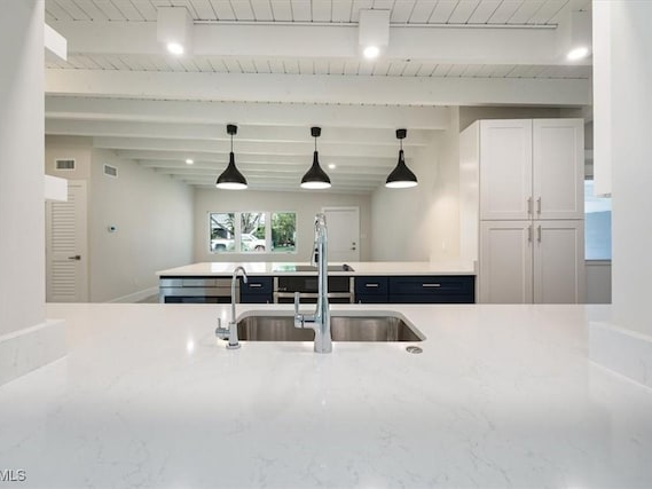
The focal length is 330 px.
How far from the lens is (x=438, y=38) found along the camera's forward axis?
8.06ft

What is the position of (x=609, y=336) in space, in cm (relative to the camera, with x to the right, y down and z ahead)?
(70, 23, 86)

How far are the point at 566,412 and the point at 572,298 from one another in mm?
2964

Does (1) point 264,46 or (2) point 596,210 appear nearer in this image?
(1) point 264,46

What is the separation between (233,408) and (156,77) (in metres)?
3.27

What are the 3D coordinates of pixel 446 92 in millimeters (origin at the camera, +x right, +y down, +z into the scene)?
(1130, -1439, 3211)

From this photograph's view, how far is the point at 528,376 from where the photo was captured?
82cm

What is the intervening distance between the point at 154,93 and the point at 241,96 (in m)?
0.80

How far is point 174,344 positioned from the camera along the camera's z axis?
1016 mm

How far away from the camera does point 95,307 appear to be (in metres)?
1.53

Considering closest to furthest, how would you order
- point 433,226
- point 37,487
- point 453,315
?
point 37,487 < point 453,315 < point 433,226

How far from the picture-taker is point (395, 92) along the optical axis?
3184mm

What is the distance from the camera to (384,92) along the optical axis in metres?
3.18

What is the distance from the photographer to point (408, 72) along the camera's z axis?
311 centimetres

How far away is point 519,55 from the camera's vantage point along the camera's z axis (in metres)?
2.52

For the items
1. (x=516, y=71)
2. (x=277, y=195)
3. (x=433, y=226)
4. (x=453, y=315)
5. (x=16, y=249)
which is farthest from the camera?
(x=277, y=195)

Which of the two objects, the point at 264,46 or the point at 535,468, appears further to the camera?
the point at 264,46

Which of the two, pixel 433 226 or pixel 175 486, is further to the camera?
pixel 433 226

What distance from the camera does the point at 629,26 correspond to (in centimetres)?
82

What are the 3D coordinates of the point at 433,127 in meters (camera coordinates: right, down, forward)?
(1.24, -1.36, 3.95)

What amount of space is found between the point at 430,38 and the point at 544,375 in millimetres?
2437

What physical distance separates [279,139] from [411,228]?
2.52 metres

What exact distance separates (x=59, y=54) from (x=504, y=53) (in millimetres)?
2737
